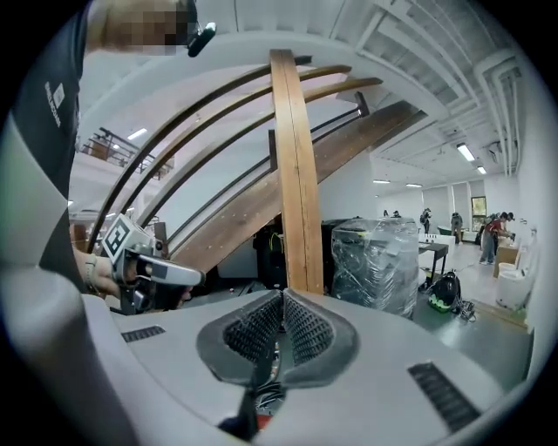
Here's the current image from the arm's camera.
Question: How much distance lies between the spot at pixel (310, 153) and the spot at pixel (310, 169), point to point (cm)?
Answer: I get 7.8 cm.

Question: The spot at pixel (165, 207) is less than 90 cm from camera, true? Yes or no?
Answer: No

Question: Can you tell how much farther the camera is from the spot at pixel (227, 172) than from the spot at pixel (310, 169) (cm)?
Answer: 155.5 cm, approximately.

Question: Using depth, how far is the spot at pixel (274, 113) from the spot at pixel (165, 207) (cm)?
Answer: Roughly 253.8 cm in a straight line.

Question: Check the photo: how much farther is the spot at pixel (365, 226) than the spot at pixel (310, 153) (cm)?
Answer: That's about 33.2 cm.

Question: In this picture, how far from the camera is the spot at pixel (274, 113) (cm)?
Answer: About 58.0 cm.

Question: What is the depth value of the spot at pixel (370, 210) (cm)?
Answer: Maybe 236.0 cm.

